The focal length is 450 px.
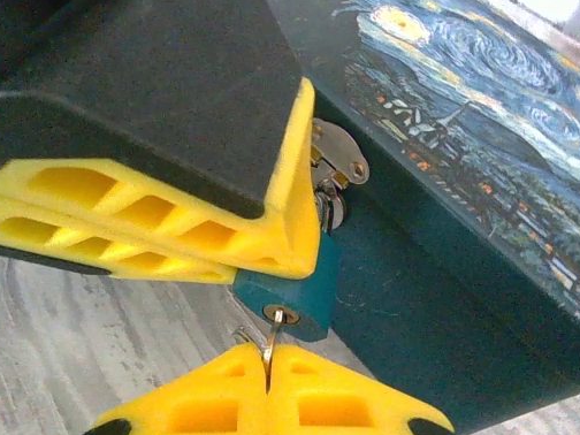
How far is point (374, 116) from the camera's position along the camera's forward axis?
11.8 centimetres

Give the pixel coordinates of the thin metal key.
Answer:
[271,333]

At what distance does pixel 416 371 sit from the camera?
143 millimetres

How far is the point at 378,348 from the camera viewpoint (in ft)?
0.49

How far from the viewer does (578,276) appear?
10.6 cm

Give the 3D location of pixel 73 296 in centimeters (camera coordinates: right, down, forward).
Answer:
(-6.8, 2.5, 13.8)

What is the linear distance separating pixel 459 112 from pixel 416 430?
0.10 m

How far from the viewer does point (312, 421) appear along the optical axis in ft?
0.25

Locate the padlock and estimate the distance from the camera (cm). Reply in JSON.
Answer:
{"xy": [299, 288], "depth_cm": 9.9}

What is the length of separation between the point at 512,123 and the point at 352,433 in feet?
0.37

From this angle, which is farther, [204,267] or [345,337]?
[345,337]

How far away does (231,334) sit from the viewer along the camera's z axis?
14.9 cm

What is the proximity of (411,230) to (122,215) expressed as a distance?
7.5 centimetres

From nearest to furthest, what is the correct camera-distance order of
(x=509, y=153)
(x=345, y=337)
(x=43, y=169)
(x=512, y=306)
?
1. (x=43, y=169)
2. (x=512, y=306)
3. (x=509, y=153)
4. (x=345, y=337)

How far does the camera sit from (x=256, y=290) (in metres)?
0.10

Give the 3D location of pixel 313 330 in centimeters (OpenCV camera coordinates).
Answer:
(0.5, 2.6, 10.4)

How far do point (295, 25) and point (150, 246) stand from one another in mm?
87

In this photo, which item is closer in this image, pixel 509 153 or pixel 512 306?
pixel 512 306

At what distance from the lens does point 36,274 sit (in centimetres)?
13.8
